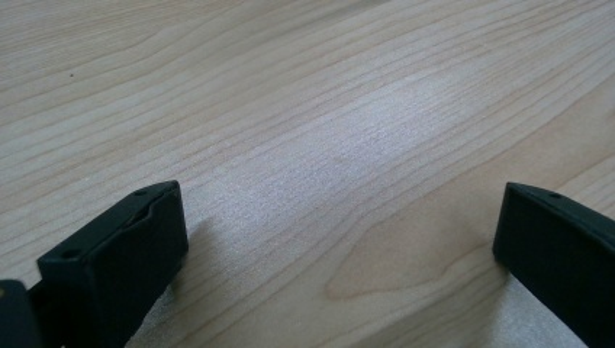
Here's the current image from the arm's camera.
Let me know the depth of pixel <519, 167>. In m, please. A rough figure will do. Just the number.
0.11

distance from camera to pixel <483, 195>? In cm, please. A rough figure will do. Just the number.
10

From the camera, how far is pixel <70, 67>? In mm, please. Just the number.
129

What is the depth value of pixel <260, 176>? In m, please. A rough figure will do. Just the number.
0.11

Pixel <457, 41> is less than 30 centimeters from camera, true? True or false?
true

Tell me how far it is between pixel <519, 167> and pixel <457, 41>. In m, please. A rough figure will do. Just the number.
0.06

